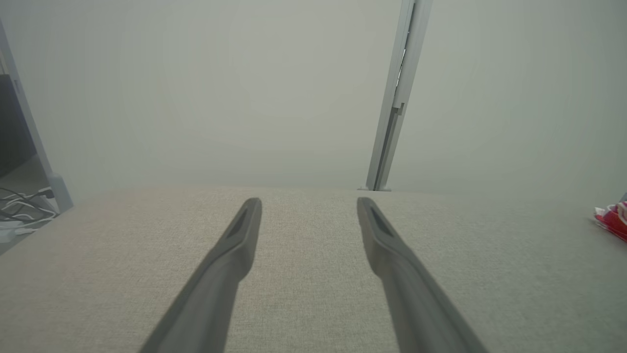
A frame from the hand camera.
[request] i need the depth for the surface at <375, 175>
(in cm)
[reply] 76.3 centimetres.
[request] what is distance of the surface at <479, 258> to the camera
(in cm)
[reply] 28.5 centimetres.
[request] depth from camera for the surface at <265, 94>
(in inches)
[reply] 24.8 inches.
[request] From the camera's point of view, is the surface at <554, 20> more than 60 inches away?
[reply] No.
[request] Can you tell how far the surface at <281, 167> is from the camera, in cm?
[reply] 72.9 centimetres.
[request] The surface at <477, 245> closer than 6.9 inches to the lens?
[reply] No.
